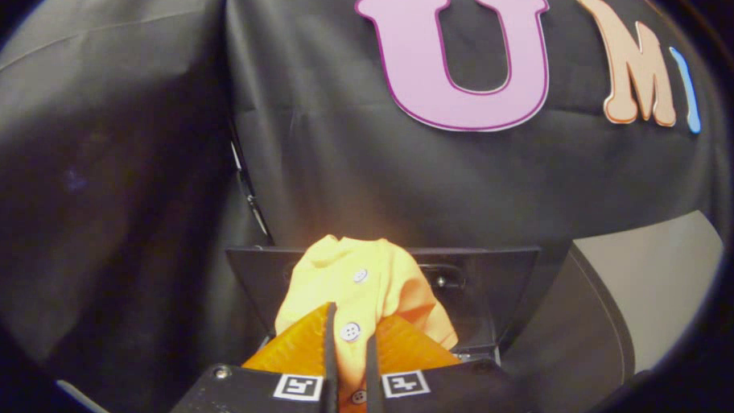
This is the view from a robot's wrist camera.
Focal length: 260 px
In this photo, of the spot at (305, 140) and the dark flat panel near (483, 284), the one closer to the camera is the dark flat panel near (483, 284).
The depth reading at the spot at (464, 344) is 303 mm.
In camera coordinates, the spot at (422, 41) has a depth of 315 mm.
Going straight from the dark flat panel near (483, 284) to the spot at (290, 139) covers 360 mm.
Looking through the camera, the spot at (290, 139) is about 399 mm away.
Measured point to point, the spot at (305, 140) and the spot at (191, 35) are 277 mm apart.
